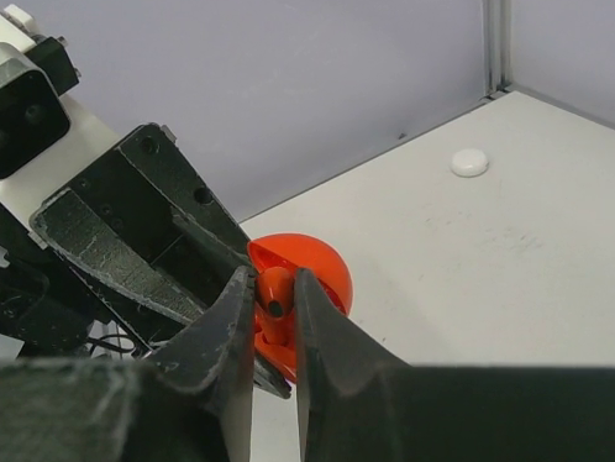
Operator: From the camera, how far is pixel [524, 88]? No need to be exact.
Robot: 32 in.
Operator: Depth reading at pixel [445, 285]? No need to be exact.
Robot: 21 in.
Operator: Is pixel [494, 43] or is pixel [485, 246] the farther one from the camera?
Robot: Pixel [494, 43].
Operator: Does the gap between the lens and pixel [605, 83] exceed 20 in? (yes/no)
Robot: Yes.
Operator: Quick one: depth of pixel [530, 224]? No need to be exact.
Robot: 22 in.
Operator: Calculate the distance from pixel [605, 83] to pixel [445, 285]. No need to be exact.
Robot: 15 in.
